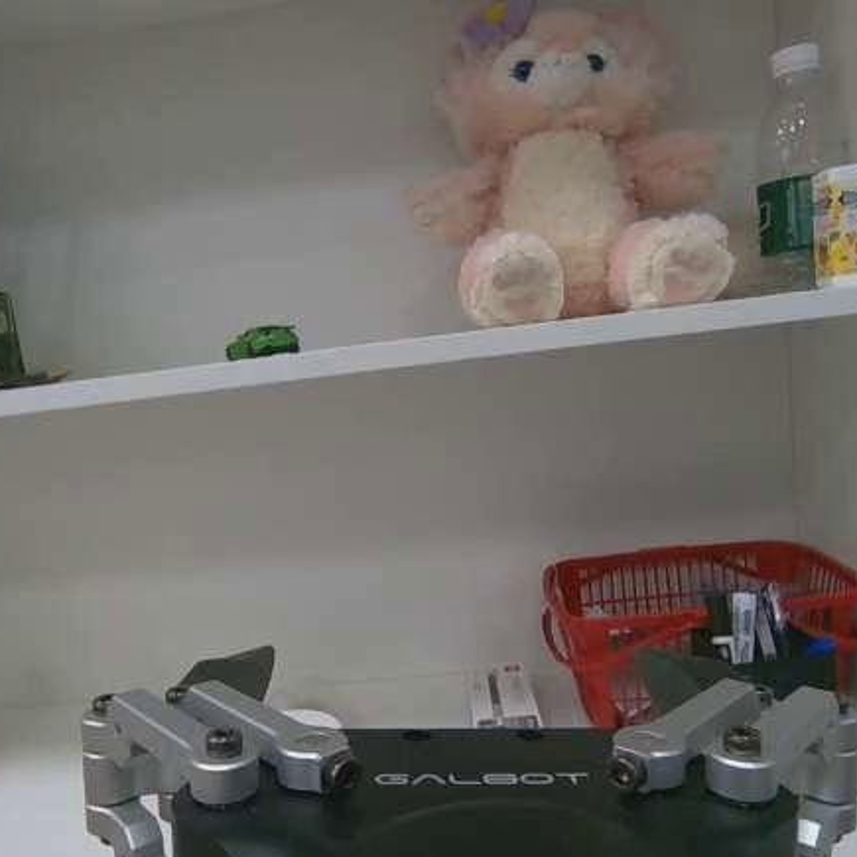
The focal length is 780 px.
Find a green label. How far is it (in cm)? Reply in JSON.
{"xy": [783, 201], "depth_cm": 57.7}
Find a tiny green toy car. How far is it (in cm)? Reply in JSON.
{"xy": [270, 339], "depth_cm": 57.8}
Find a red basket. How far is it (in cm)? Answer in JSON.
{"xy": [631, 586], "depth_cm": 77.2}
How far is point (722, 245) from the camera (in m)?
0.52
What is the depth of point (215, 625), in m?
0.83
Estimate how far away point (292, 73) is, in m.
0.72
